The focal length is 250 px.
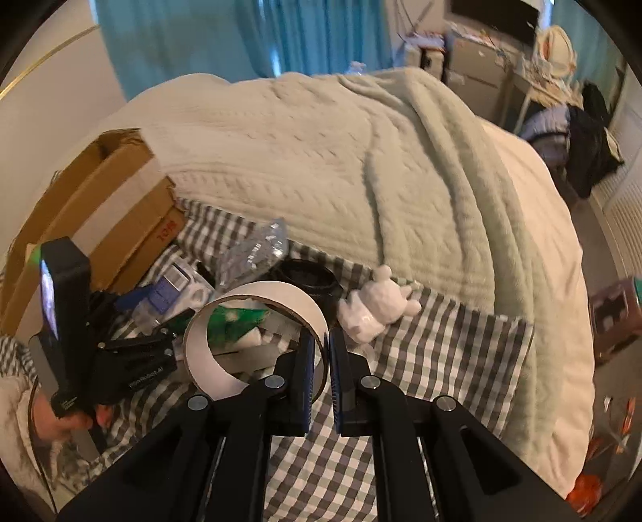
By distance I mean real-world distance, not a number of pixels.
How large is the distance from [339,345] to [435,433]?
5.8 cm

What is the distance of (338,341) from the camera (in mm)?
108

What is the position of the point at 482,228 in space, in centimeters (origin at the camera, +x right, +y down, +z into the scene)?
(21.8, -5.4, 27.6)

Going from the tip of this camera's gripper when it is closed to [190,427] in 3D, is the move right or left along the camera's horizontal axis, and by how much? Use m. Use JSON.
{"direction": "left", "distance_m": 0.035}

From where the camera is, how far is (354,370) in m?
0.085

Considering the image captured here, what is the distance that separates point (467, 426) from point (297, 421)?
0.049 metres

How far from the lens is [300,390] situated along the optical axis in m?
0.073

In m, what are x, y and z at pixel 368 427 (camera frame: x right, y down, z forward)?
(0.014, 0.047, 0.061)

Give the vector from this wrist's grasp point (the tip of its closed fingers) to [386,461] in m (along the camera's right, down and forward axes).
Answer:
(0.014, 0.007, -0.087)

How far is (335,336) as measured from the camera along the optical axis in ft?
0.372

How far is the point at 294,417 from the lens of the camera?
0.063 m

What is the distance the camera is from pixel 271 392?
0.068 meters

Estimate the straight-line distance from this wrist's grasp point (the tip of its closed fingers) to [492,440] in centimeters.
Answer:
9.9

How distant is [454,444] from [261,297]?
102 mm

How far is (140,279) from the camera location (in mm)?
244

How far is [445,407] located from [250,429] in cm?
5.5

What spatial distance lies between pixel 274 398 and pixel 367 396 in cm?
2.9

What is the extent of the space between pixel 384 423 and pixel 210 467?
0.048 meters

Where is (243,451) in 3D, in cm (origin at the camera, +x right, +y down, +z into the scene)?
(-1.8, 4.3, 4.4)

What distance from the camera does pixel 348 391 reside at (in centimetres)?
7.2

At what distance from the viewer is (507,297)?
249mm
